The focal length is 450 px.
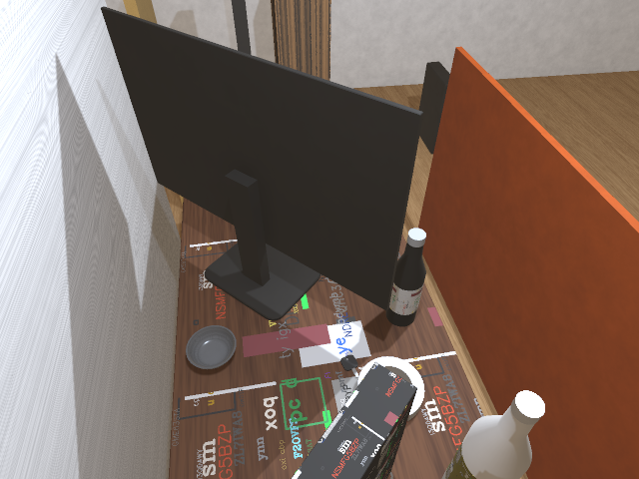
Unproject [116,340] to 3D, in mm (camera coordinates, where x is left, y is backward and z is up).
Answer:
(423, -934, -211)

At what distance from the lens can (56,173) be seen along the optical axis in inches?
29.74

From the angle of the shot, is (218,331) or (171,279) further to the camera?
(171,279)

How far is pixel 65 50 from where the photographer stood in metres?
0.865

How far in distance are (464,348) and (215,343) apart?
43.51 inches

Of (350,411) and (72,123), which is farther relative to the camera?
(72,123)

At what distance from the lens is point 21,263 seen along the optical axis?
0.611 m

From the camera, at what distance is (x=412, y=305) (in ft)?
2.801

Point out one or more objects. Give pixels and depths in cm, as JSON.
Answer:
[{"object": "bowl", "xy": [211, 347], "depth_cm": 86.3}, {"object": "monitor", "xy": [279, 163], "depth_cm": 72.2}, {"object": "bottle", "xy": [407, 280], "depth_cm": 80.1}]

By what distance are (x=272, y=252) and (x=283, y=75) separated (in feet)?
1.635

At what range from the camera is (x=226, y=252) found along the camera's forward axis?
103.1 centimetres

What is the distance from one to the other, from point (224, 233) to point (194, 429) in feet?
1.563

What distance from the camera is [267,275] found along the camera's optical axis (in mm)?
958

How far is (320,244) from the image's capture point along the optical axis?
2.573ft

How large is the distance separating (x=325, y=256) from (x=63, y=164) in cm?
49.0

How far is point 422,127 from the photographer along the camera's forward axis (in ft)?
8.580

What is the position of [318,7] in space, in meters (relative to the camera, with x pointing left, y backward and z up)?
(0.008, -2.393, 1.239)

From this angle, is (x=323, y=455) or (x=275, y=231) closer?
(x=323, y=455)
